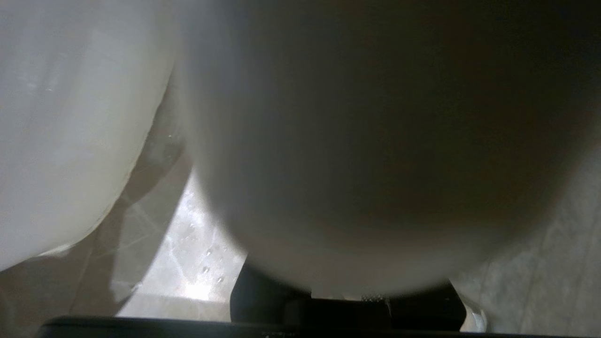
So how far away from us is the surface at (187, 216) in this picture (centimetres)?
46.2
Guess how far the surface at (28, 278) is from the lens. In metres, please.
0.439
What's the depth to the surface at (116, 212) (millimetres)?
452
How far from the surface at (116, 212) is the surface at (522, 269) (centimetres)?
63.8
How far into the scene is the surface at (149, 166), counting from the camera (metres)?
0.458
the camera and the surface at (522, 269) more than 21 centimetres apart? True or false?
True
